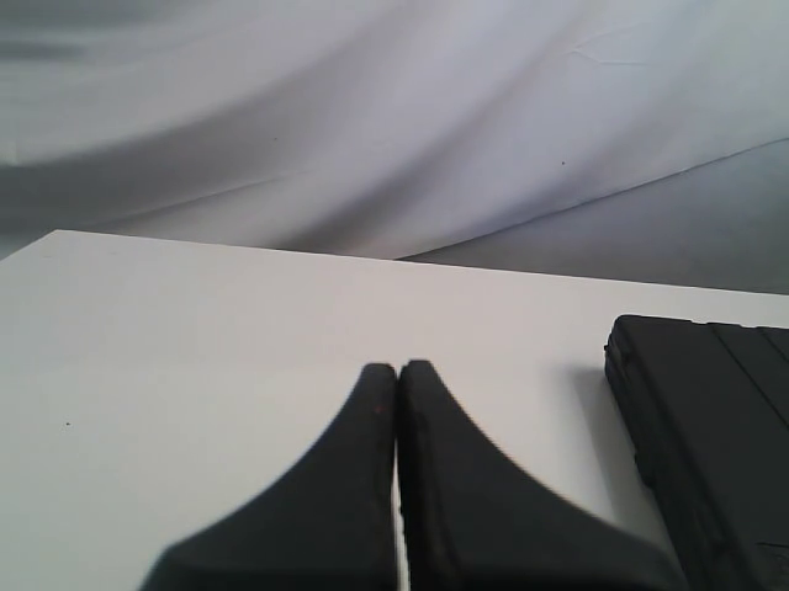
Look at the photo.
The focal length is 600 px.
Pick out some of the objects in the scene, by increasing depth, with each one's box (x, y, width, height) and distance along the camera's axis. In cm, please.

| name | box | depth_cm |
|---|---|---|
| black plastic box | [605, 316, 184, 275] | 37.2 |
| white fabric sheet | [0, 0, 789, 257] | 87.7 |

